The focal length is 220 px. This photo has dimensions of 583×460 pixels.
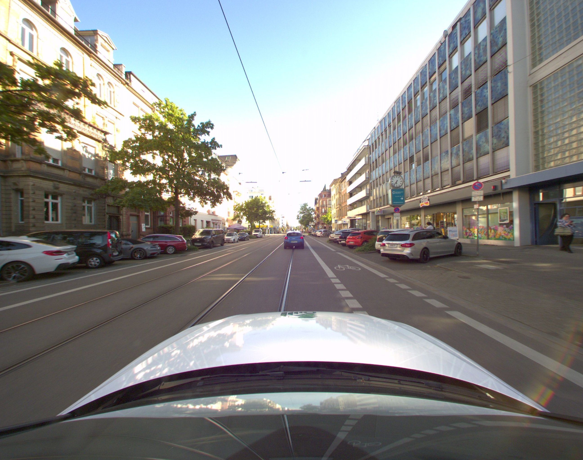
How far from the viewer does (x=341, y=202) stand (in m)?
59.8

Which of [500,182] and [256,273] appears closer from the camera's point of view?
[256,273]

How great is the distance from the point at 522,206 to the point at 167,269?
61.1ft

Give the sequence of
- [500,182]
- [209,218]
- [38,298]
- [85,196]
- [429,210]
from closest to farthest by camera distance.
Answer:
[38,298]
[500,182]
[85,196]
[429,210]
[209,218]

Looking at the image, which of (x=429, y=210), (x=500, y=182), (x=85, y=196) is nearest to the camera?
(x=500, y=182)

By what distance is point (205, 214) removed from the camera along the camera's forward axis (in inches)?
1631

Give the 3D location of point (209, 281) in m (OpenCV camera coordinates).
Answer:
(-2.62, 1.60, 6.64)

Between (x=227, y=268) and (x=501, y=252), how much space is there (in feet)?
42.5

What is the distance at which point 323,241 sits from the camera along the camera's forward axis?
29.5 meters

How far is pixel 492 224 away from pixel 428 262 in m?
9.68

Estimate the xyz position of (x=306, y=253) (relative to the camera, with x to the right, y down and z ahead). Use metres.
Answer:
(0.69, 1.60, 14.03)

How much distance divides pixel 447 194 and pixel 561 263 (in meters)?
10.3

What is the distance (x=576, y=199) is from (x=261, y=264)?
698 inches

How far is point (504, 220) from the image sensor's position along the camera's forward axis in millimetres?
13821

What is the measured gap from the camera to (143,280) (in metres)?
7.18

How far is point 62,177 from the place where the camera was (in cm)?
1490

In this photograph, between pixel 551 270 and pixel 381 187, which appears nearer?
pixel 551 270

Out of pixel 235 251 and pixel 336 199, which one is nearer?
pixel 235 251

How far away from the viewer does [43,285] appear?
7016 mm

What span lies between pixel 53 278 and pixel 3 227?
10060 mm

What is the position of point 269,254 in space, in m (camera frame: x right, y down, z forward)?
(-1.75, 1.67, 14.38)

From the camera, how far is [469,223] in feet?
56.4

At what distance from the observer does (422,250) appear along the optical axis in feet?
30.8
